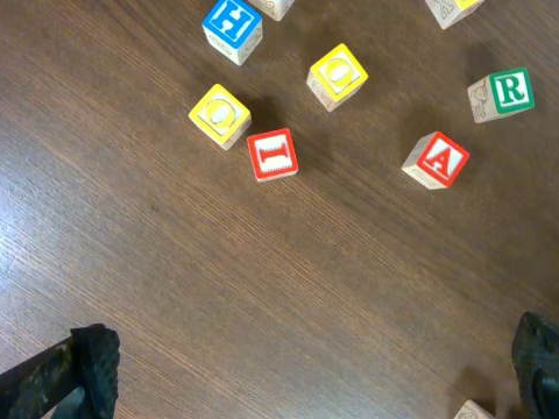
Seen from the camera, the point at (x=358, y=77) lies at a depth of 0.26 meters.
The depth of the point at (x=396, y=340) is 0.29 meters.
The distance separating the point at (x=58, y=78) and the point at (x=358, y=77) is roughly 0.22 meters.
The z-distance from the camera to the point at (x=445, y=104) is 0.29 meters.
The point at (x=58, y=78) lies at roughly 0.29 meters from the camera.
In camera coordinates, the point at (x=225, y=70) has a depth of 0.29 meters.
